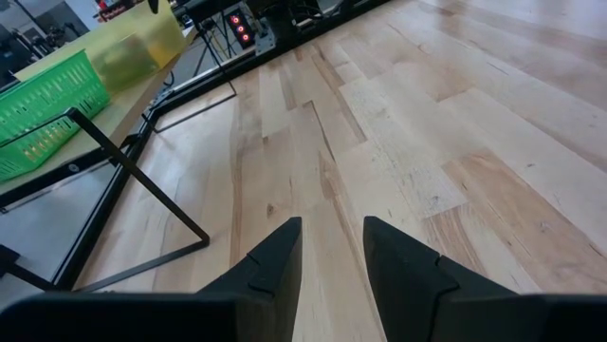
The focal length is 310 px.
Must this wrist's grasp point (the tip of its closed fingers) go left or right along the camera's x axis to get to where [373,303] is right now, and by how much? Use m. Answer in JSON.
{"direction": "right", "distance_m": 0.037}

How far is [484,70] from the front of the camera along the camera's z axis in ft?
1.157

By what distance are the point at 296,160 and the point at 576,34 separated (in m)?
0.337

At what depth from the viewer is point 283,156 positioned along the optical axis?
0.395 meters

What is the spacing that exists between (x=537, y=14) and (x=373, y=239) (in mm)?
461

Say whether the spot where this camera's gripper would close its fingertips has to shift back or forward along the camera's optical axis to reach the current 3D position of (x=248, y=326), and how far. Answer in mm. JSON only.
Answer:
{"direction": "back", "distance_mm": 69}

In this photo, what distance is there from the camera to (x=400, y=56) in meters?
0.459

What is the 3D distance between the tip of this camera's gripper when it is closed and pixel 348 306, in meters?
0.136

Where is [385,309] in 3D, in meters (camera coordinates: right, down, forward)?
(0.022, 0.038, 0.085)

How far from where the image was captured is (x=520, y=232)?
20.8 cm

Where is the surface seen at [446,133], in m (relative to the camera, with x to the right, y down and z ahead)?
(0.139, -0.040, 0.304)

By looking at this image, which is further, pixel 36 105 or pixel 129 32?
pixel 129 32

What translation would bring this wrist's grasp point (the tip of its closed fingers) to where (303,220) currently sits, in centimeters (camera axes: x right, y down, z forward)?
(-1.2, 2.6, 18.9)

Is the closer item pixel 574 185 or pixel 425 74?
pixel 574 185

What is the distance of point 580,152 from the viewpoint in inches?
9.09

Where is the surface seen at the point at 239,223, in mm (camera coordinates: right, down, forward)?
(-73, 54, 335)

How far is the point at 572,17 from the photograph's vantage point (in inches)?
13.96

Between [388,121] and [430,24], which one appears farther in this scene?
[430,24]

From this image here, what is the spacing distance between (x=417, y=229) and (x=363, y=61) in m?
0.345

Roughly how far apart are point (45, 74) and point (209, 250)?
212 mm

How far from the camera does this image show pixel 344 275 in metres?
0.238

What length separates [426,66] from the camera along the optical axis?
411 millimetres

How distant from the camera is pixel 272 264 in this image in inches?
2.73

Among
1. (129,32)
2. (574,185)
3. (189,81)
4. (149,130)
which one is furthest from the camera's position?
(189,81)

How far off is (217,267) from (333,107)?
258 millimetres

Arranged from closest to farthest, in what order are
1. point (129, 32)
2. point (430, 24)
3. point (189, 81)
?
point (129, 32), point (430, 24), point (189, 81)

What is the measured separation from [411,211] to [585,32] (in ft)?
0.943
